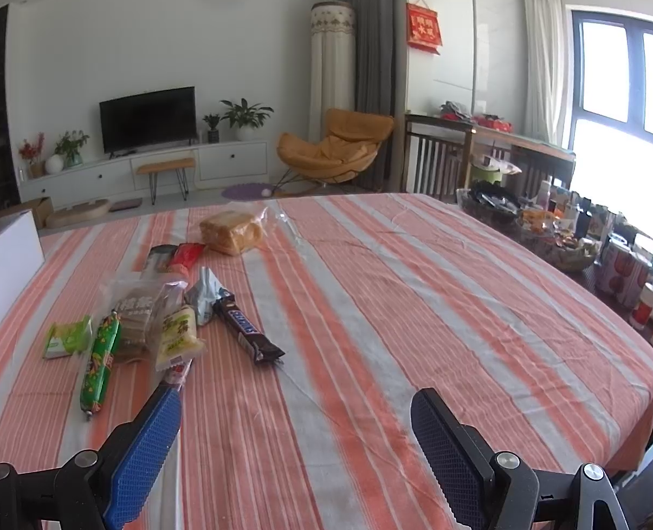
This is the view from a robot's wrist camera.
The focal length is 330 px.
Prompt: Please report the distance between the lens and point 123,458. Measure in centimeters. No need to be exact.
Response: Around 6 centimeters.

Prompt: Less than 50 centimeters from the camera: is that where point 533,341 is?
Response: Yep.

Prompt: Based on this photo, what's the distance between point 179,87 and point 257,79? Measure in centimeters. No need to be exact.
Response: approx 70 centimeters

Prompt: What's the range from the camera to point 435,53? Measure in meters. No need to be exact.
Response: Close to 2.15 meters.

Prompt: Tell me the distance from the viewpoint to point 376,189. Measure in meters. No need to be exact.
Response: Looks like 2.73 meters.

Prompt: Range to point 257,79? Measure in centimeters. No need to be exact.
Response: Somewhere near 264 centimeters.

